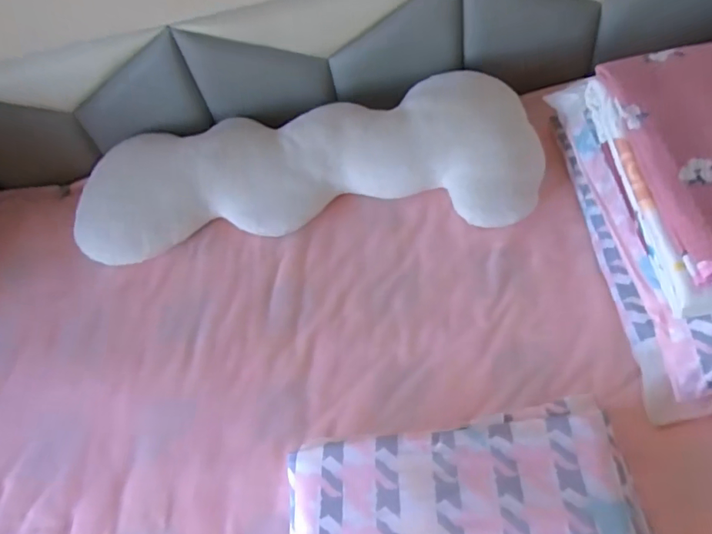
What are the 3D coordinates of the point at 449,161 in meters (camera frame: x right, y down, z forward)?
(0.176, -0.197, 0.953)

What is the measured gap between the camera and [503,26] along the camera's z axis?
1023 mm

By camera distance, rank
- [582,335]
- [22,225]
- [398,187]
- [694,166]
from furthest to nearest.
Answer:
[22,225]
[398,187]
[582,335]
[694,166]

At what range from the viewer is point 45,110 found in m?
1.054

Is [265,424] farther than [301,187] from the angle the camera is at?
No

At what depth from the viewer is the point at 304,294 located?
3.183 feet

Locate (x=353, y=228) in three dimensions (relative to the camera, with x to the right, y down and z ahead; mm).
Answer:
(-4, -79, 1063)

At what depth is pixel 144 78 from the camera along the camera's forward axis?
1.044 meters

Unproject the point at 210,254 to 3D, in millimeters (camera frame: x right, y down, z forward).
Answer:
(-290, -26, 1035)

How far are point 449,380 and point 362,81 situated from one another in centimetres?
64.7

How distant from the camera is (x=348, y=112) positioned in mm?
1024

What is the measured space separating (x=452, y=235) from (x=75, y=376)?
0.731m

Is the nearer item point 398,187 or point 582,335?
point 582,335

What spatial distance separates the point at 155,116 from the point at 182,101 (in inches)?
2.83

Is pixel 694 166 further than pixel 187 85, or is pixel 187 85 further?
pixel 187 85

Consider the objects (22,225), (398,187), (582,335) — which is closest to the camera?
(582,335)

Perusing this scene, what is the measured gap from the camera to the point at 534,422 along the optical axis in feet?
2.278

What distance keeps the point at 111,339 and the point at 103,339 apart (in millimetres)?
16

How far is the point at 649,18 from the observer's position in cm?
99.7

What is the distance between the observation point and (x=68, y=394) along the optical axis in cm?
91.4

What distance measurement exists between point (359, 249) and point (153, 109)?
523 millimetres

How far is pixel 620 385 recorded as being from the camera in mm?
790

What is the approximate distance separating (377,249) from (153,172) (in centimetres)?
47.6
